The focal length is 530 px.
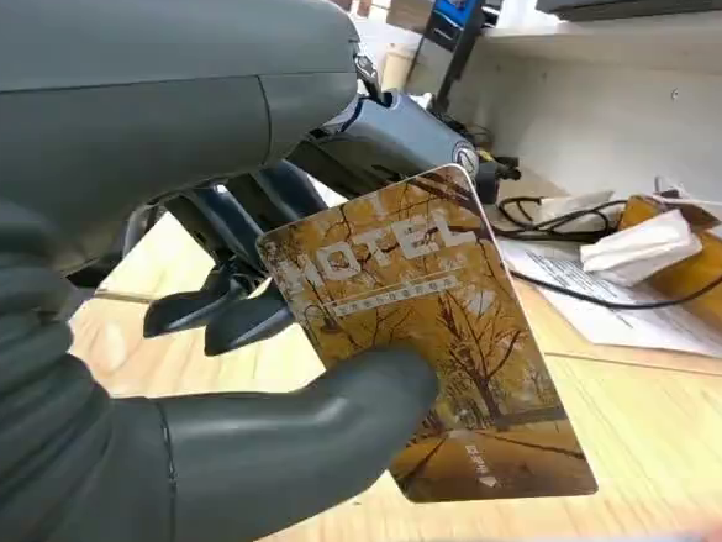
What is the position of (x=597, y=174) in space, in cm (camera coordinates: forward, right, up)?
(79.5, 37.6, 15.3)

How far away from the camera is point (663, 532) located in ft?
0.602

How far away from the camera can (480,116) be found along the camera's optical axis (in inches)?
50.14

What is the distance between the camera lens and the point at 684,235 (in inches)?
16.11

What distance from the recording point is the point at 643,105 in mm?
707

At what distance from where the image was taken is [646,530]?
0.183m

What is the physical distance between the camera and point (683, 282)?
1.353 feet

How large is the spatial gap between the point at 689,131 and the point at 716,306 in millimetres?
343

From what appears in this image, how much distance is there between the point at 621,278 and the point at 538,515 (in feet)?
1.019

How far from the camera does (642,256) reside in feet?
1.376

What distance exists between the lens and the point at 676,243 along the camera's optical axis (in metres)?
0.409

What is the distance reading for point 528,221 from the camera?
1.819 ft

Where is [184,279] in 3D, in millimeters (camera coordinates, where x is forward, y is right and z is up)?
(292, -91, -4)

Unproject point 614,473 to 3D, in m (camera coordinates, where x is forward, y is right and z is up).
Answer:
(0.211, 0.107, -0.086)

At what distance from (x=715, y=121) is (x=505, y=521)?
24.01 inches
